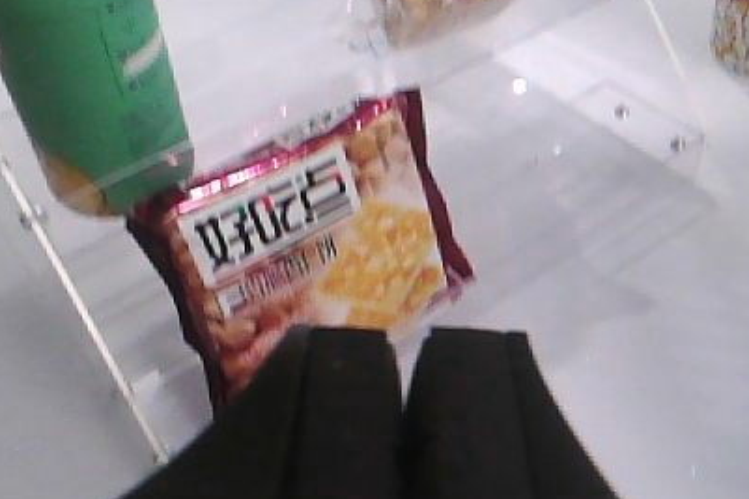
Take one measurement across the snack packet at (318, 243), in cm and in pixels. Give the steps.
Physical span ≈ 13.3 cm
Endpoints: (178, 308), (437, 189)
Span in the image = sqrt((437 - 178)^2 + (308 - 189)^2) = 285 px
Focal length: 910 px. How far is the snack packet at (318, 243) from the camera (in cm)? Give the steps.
Depth = focal length * physical span / span in the image = 910 * 13.3 / 285 = 42.5 cm
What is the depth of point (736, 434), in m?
0.419
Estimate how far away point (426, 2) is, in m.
0.443
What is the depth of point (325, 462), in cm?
8.7
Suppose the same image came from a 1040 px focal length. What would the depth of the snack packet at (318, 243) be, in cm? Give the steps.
Depth = focal length * physical span / span in the image = 1040 * 13.3 / 285 = 48.5 cm
